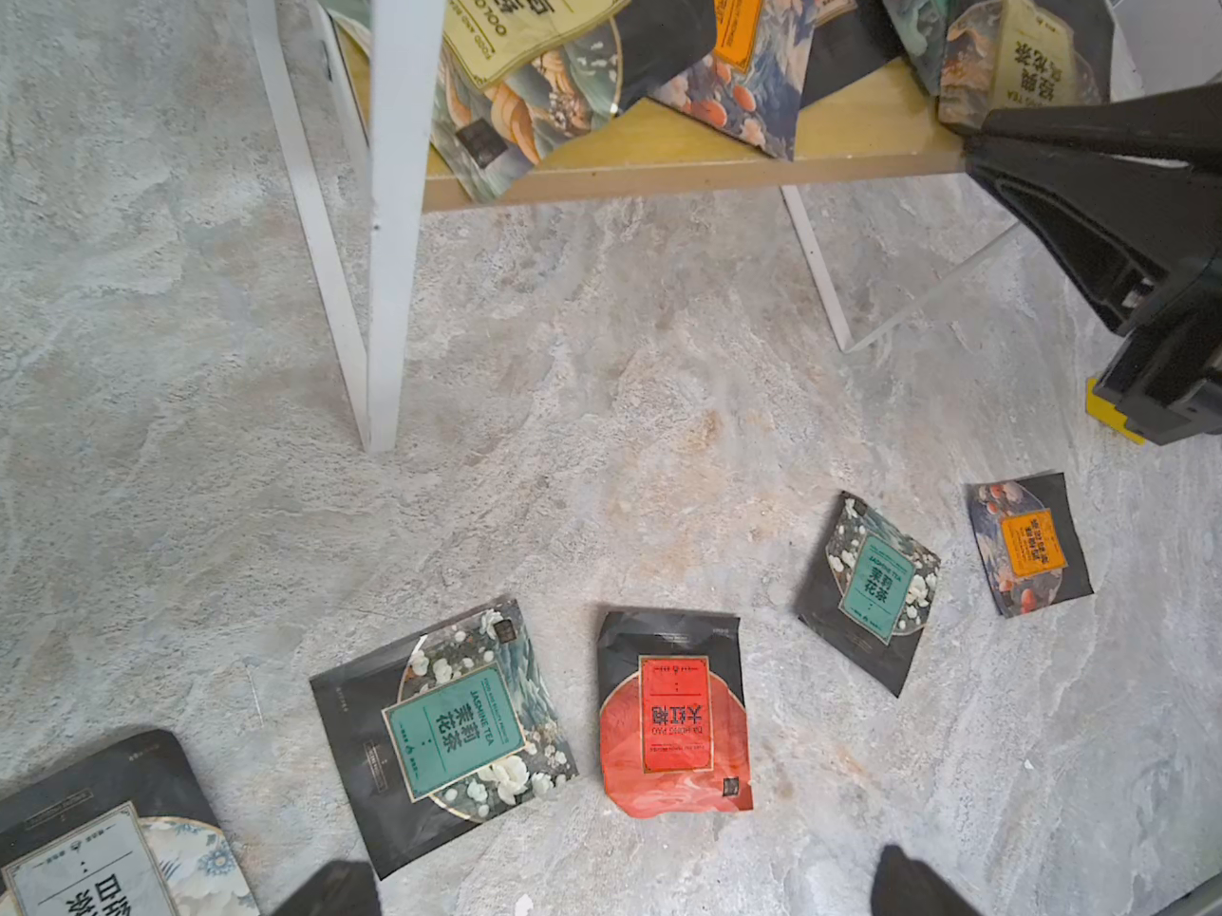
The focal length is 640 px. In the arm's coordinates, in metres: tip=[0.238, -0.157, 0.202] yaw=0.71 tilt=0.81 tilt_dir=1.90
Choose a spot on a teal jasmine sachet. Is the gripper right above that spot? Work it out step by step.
Teal jasmine sachet: pixel (449, 732)
Spot straight below the gripper: (467, 775)
Gap right in the picture ≈ -0.008 m
Gap up in the picture ≈ 0.016 m
Picture right, in the arm's axes = (cos(yaw), sin(yaw)) = (cos(0.71), sin(0.71)) = (0.758, 0.652)
Picture up, in the arm's axes = (-sin(yaw), cos(yaw)) = (-0.652, 0.758)
Move = gap right × picture right + gap up × picture up = -0.008 × (0.758, 0.652) + 0.016 × (-0.652, 0.758) = (-0.016, 0.007) m
Target = tip + move = (0.238, -0.157) + (-0.016, 0.007) = (0.222, -0.150) m
Length of the move = √((-0.016)² + 0.007²) = 0.017 m
Lined up (within 0.02 m)? 0.017 < 0.02, so yes
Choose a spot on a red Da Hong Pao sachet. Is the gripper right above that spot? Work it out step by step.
Red Da Hong Pao sachet: pixel (677, 714)
Spot straight below the gripper: (467, 775)
Gap right in the picture ≈ 0.094 m
Gap up in the picture ≈ 0.022 m
Picture right, in the arm's axes = (cos(yaw), sin(yaw)) = (cos(0.71), sin(0.71)) = (0.758, 0.652)
Picture up, in the arm's axes = (-sin(yaw), cos(yaw)) = (-0.652, 0.758)
Move = gap right × picture right + gap up × picture up = 0.094 × (0.758, 0.652) + 0.022 × (-0.652, 0.758) = (0.057, 0.078) m
Target = tip + move = (0.238, -0.157) + (0.057, 0.078) = (0.295, -0.079) m
Length of the move = √(0.057² + 0.078²) = 0.097 m
Lined up (within 0.02 m)? 0.097 ≥ 0.02, so no
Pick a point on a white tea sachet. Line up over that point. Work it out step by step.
White tea sachet: pixel (89, 899)
Spot straight below the gripper: (467, 775)
Gap right in the picture ≈ -0.124 m
Gap up in the picture ≈ -0.033 m
Picture right, in the arm's axes = (cos(yaw), sin(yaw)) = (cos(0.71), sin(0.71)) = (0.758, 0.652)
Picture up, in the arm's axes = (-sin(yaw), cos(yaw)) = (-0.652, 0.758)
Move = gap right × picture right + gap up × picture up = -0.124 × (0.758, 0.652) + (-0.033) × (-0.652, 0.758) = (-0.072, -0.106) m
Target = tip + move = (0.238, -0.157) + (-0.072, -0.106) = (0.166, -0.263) m
Length of the move = √((-0.072)² + (-0.106)²) = 0.128 m
Lined up already (within 0.02 m)? 0.128 ≥ 0.02, so no
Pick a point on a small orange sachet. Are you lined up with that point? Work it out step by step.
Small orange sachet: pixel (1027, 544)
Spot straight below the gripper: (467, 775)
Gap right in the picture ≈ 0.344 m
Gap up in the picture ≈ 0.117 m
Picture right, in the arm's axes = (cos(yaw), sin(yaw)) = (cos(0.71), sin(0.71)) = (0.758, 0.652)
Picture up, in the arm's axes = (-sin(yaw), cos(yaw)) = (-0.652, 0.758)
Move = gap right × picture right + gap up × picture up = 0.344 × (0.758, 0.652) + 0.117 × (-0.652, 0.758) = (0.184, 0.313) m
Target = tip + move = (0.238, -0.157) + (0.184, 0.313) = (0.422, 0.156) m
Length of the move = √(0.184² + 0.313²) = 0.363 m
Lined up (within 0.02 m)? 0.363 ≥ 0.02, so no
